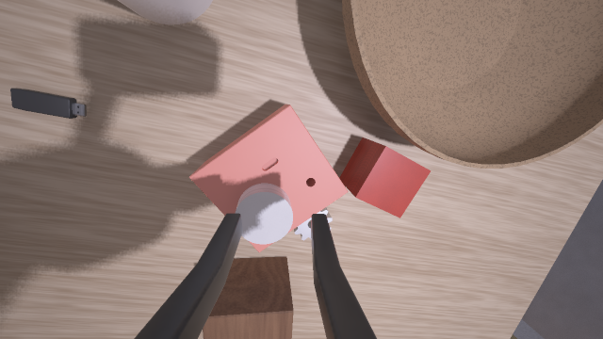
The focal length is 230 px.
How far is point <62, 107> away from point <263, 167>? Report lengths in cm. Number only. 14
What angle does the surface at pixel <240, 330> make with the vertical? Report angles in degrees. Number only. 90
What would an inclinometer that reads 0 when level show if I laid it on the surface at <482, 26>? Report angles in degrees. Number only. 0
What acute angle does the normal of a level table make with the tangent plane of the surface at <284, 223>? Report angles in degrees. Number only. 90
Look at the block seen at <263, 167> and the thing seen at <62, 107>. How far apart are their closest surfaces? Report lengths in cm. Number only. 8
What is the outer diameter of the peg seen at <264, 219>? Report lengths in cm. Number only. 4
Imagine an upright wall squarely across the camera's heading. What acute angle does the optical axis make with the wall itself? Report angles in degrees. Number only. 18
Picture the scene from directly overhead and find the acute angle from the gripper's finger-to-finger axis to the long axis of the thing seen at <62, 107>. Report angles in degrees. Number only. 11
